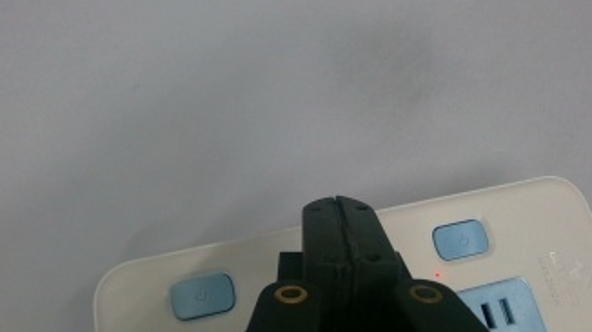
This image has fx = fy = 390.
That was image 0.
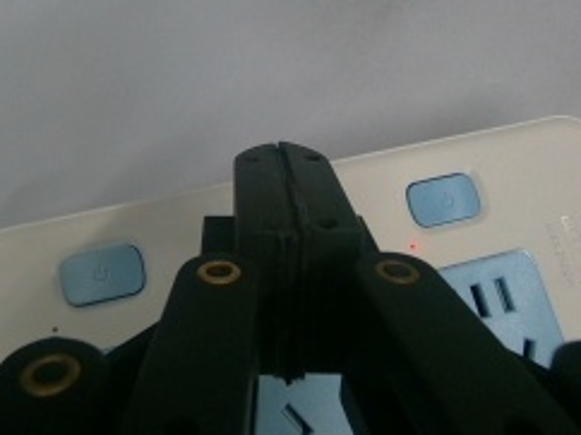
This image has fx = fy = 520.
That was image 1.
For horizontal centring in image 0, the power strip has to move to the left.
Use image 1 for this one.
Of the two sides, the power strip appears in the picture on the right.
